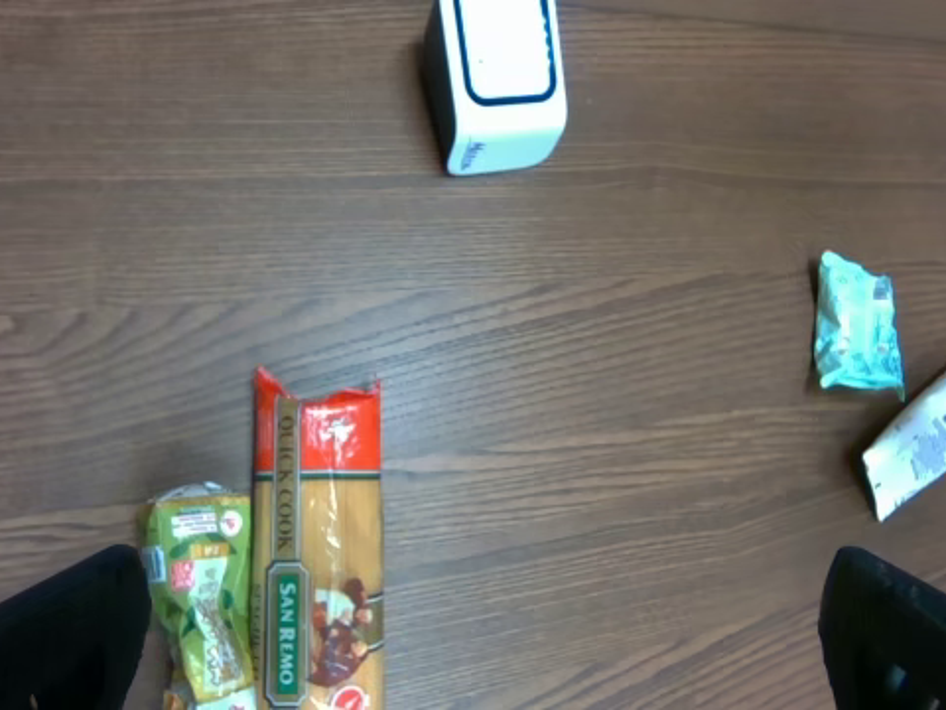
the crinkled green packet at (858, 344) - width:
0.072 m.
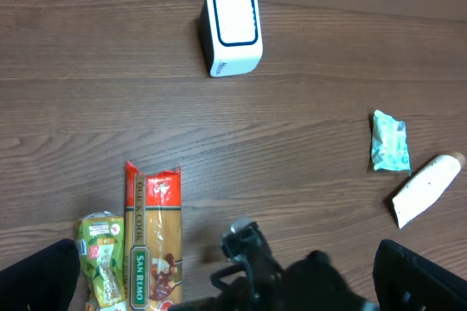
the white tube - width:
0.062 m.
